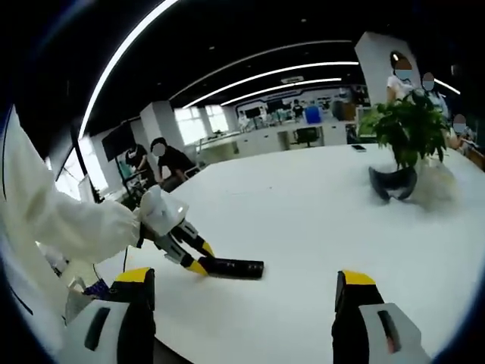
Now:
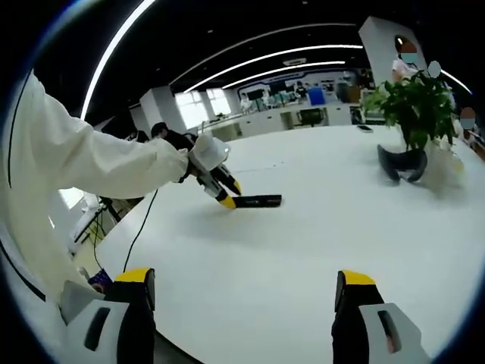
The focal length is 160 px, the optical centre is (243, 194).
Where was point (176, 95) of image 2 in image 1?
[176, 110]
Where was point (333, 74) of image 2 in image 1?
[329, 91]
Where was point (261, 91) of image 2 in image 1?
[258, 109]
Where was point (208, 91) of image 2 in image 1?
[207, 107]
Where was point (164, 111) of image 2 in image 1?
[163, 125]
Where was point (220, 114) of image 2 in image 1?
[218, 131]
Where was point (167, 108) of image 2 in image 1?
[166, 122]
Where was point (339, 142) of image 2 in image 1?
[333, 163]
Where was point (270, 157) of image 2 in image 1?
[267, 179]
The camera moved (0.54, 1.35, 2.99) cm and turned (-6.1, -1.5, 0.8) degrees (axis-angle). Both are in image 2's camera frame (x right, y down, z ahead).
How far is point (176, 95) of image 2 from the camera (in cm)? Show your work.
Match in image 1: (176, 110)
Lens distortion: too large to triangulate
Depth ≈ 362.7 cm
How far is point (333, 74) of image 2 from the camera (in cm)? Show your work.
Match in image 1: (329, 91)
Lens distortion: too large to triangulate
Depth ≈ 318.0 cm
